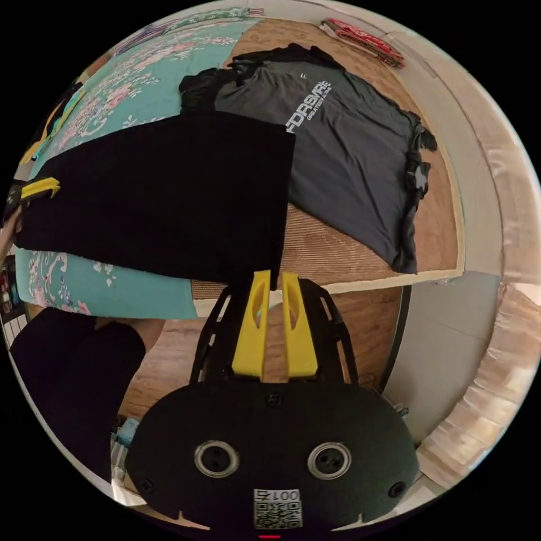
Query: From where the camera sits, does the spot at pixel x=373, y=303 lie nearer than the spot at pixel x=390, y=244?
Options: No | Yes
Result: No
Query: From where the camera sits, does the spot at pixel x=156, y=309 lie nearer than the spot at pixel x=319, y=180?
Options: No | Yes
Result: Yes
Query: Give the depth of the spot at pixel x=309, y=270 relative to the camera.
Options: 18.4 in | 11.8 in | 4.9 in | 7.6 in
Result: 11.8 in
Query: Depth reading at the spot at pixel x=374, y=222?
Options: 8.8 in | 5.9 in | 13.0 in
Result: 13.0 in
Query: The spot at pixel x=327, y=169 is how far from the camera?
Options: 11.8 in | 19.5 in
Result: 11.8 in
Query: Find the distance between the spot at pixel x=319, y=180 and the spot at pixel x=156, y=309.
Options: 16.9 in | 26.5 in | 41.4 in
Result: 16.9 in
